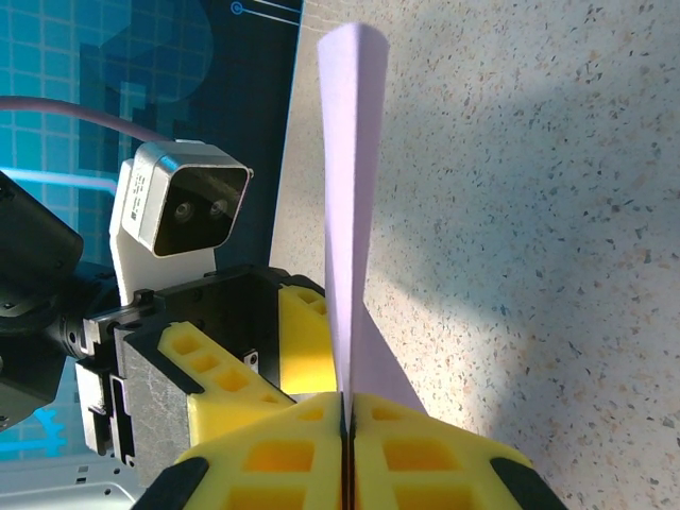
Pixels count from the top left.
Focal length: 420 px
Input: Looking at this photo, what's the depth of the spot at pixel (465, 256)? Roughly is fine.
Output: 22 centimeters
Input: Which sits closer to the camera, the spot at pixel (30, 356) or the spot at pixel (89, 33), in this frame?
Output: the spot at pixel (30, 356)
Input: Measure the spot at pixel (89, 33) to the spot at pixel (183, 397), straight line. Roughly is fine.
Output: 64 centimeters
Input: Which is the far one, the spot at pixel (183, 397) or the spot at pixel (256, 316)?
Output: the spot at pixel (256, 316)
